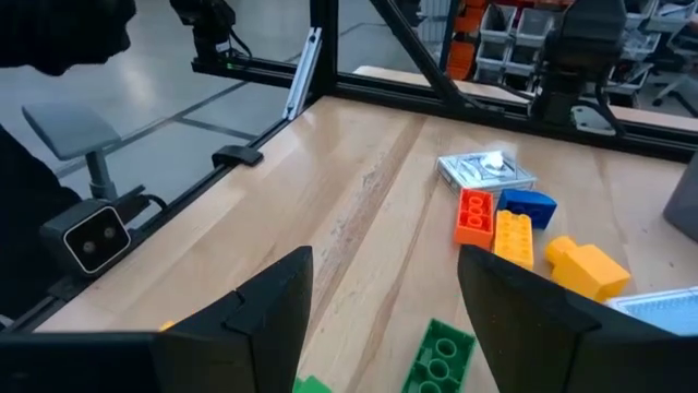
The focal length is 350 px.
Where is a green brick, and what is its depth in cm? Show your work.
Pixel: (437, 374)
Opposite edges: (416, 355), (466, 374)
Span in pixels = √((466 - 416)² + (374 - 355)²) = 53 px
Physical span ≈ 3.2 cm
Depth = focal length × physical span / span in pixels = 350 × 3.2 / 53 = 21.1 cm
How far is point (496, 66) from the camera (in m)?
2.33
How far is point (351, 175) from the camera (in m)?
0.42
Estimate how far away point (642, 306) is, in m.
0.26
